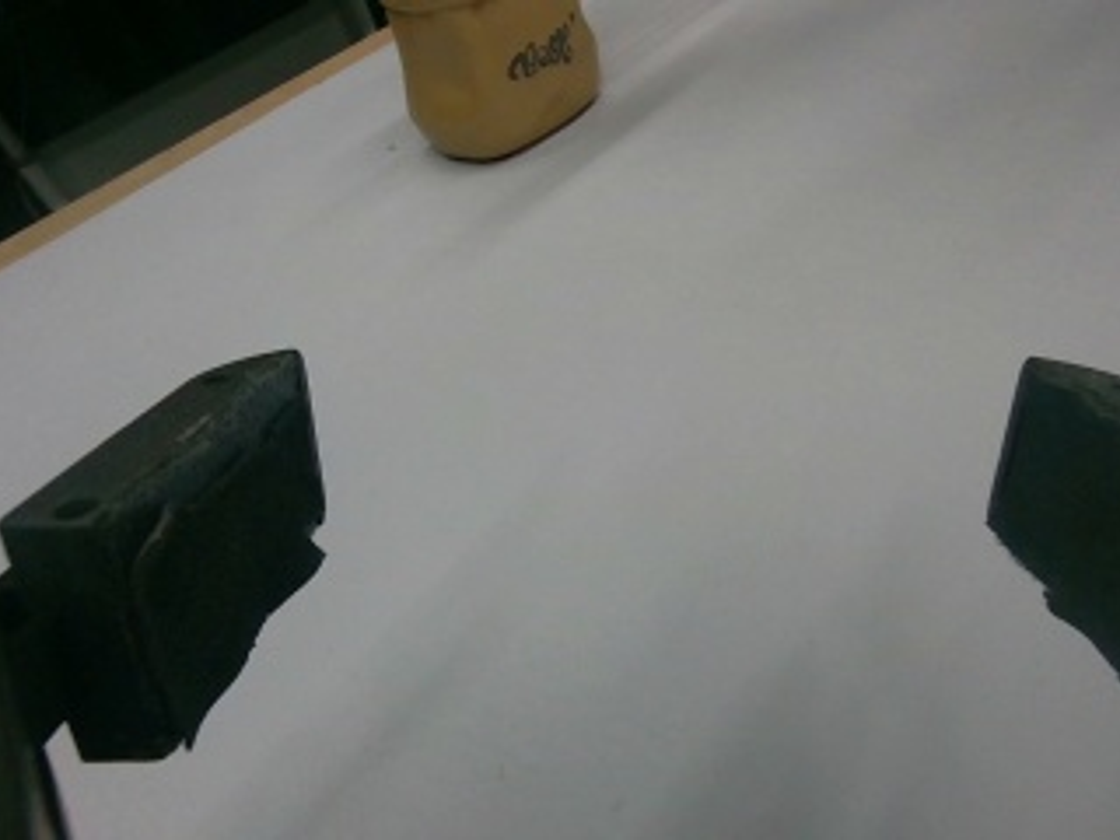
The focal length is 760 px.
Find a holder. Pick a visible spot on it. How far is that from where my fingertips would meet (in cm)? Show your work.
Where the fingertips would meet: at (669, 433), depth ≈ 11.2 cm
Holder: at (495, 78), depth ≈ 29.2 cm
Ahead = object depth − fingertip depth = 29.2 − 11.2 = 18.0 cm
Right of the fingertips ≈ -5.1 cm
Down from the fingertips ≈ -13.3 cm
Straight-line distance = √(ahead² + right² + down²) = √(18.0² + (-5.1)² + (-13.3)²) = 23.0 cm
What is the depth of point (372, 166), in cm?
34.2
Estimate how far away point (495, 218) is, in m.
0.284
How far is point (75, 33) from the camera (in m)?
1.362
